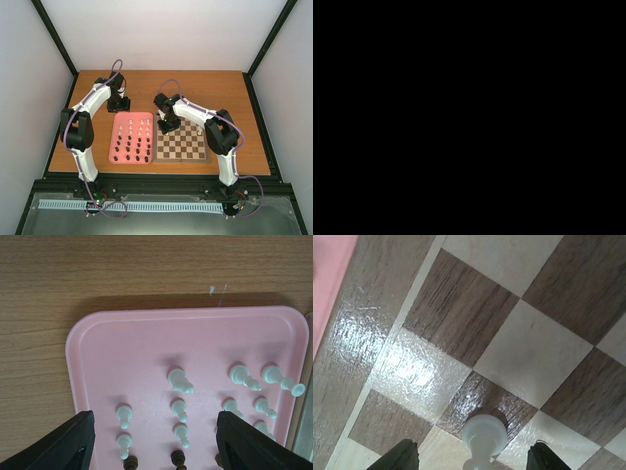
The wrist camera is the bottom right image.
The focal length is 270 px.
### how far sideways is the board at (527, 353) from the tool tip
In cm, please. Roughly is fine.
2 right

